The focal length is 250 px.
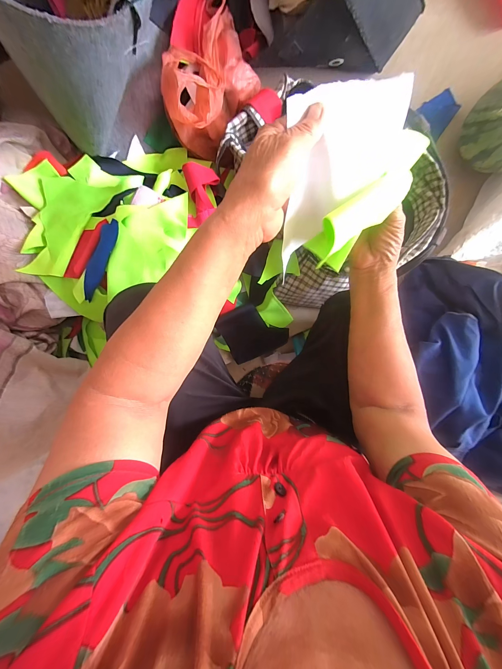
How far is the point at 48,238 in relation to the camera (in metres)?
0.445

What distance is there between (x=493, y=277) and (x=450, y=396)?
0.261 m

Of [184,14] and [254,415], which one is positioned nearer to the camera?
[254,415]

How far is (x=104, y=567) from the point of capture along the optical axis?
13.7 centimetres

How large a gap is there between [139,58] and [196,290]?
58.7 cm

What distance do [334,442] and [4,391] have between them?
521 mm

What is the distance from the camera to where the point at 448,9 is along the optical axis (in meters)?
0.597

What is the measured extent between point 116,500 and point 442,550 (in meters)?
0.227

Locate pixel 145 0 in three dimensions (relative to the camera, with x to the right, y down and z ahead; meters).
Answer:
(-0.124, -0.392, 0.292)

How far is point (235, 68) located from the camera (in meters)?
0.501

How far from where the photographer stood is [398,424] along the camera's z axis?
290mm

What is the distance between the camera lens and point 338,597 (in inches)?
5.96

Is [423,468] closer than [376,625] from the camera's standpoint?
No

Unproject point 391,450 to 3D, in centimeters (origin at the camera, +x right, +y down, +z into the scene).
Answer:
(15.5, 12.9, 27.5)

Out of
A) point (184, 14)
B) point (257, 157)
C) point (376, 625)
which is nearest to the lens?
point (376, 625)

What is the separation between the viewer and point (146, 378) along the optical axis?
0.221m

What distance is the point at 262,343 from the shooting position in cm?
71.4

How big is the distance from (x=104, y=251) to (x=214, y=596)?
1.595 ft

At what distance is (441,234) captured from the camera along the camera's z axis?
477 mm

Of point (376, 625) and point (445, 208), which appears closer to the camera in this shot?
point (376, 625)

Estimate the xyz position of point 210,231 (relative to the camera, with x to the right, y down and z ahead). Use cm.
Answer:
(-3.2, -8.2, 19.7)

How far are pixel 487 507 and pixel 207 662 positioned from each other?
0.222 m

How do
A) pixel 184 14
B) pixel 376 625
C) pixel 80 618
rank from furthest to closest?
pixel 184 14 > pixel 376 625 > pixel 80 618
